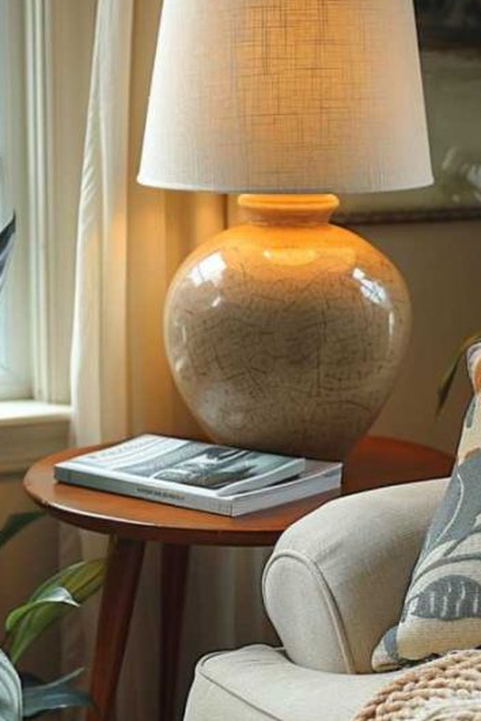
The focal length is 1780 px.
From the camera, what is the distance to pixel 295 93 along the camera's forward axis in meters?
2.39

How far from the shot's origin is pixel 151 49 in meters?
2.75

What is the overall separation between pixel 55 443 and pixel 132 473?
1.44 ft

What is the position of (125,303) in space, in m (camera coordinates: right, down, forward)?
(-0.18, -0.09, 2.77)

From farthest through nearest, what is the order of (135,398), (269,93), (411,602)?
(135,398) → (269,93) → (411,602)

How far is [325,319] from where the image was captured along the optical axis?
243 cm

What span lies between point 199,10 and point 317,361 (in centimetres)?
50

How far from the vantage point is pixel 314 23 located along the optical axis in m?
2.38

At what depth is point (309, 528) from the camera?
6.96 ft

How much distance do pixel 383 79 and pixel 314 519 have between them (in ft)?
2.13

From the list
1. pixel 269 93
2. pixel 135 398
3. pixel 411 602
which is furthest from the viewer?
pixel 135 398

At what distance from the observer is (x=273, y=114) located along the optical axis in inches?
94.2

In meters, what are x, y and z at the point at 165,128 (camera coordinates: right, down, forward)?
(-0.10, -0.32, 2.46)

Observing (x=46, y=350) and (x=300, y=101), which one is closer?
(x=300, y=101)

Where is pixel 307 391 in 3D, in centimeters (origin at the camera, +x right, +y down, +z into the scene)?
(9, 4, 246)

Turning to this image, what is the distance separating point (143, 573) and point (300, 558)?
826 mm

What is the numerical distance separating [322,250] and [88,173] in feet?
1.47

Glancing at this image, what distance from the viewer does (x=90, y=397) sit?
110 inches

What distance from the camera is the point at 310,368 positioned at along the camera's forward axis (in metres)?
2.44

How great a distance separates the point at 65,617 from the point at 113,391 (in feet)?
1.21

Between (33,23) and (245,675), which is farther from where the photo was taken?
(33,23)

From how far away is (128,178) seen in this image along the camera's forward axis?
108 inches

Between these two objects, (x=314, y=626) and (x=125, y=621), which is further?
(x=125, y=621)
